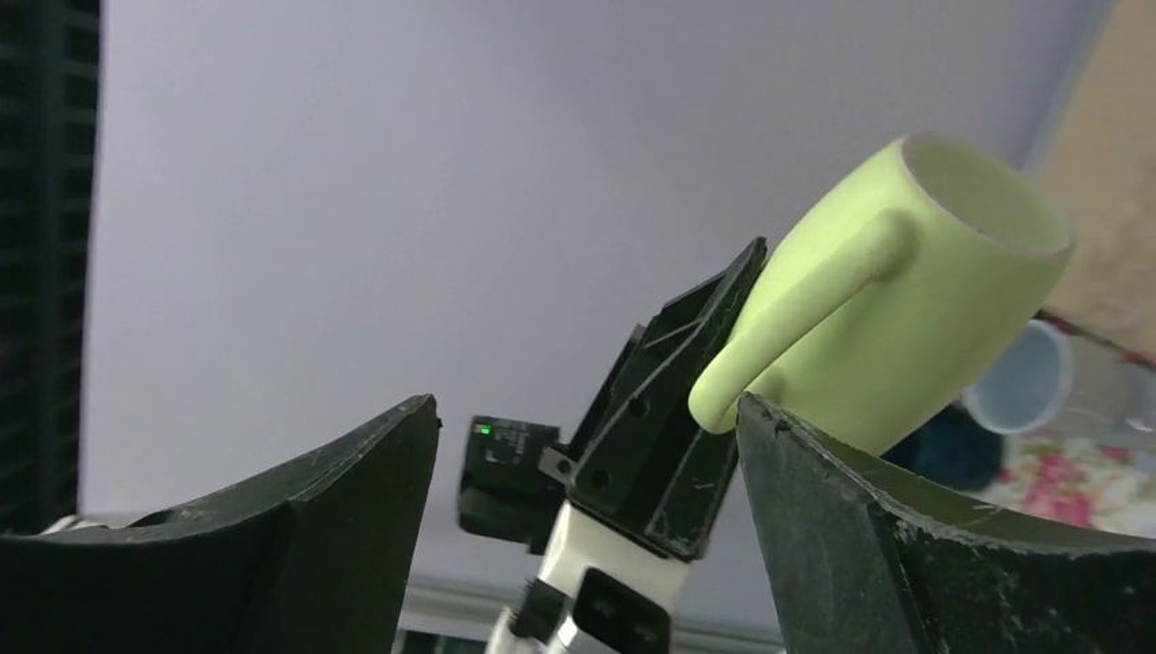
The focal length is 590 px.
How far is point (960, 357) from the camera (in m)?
0.172
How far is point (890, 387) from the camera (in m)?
0.180
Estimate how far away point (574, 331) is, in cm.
67.2
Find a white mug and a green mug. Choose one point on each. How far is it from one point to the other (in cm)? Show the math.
White mug: pixel (1057, 384), depth ≈ 40.9 cm
Green mug: pixel (908, 275), depth ≈ 16.1 cm
Difference in the image plane ≈ 24.5 cm
Depth difference = 40.9 - 16.1 = 24.8 cm
Straight-line distance = √(difference in the image plane² + depth difference²) = √(24.5² + 24.8²) = 34.9 cm
